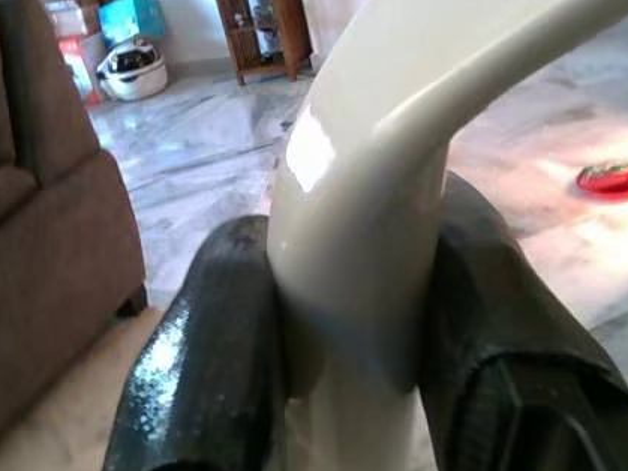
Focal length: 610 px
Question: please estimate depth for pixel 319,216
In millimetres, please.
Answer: 66 mm

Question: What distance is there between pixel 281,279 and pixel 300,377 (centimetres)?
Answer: 1.7 cm

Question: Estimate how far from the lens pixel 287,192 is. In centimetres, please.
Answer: 7.1 cm

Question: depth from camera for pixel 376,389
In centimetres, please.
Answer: 8.4 cm

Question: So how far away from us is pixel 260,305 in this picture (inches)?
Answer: 2.8 in

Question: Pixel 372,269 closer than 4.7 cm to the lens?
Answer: no

